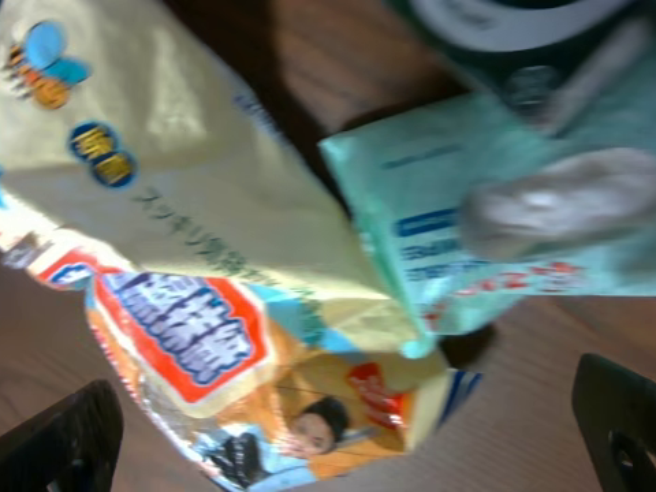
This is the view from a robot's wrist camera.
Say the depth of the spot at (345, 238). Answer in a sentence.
The spot at (345, 238) has a depth from the camera of 0.141 m.
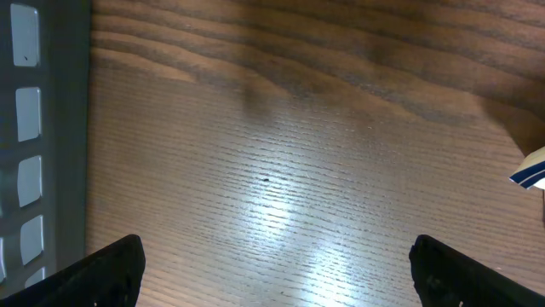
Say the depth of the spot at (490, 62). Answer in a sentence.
The spot at (490, 62) has a depth from the camera of 0.146 m.
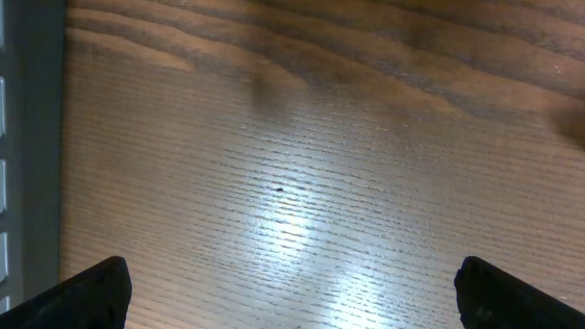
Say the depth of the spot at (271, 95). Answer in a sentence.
The spot at (271, 95) has a depth from the camera of 0.169 m.
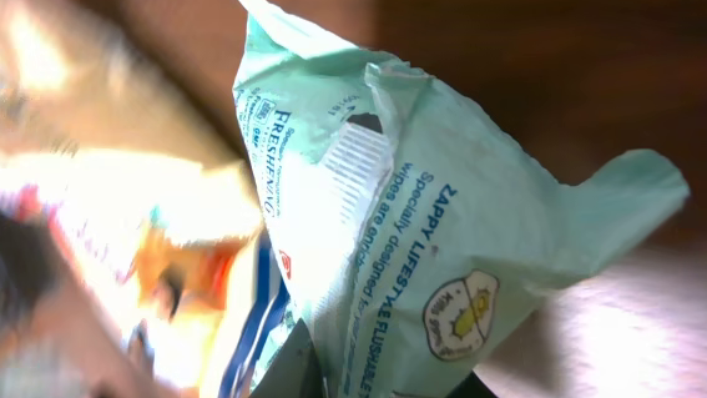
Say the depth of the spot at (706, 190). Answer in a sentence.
The spot at (706, 190) has a depth from the camera of 0.074 m.
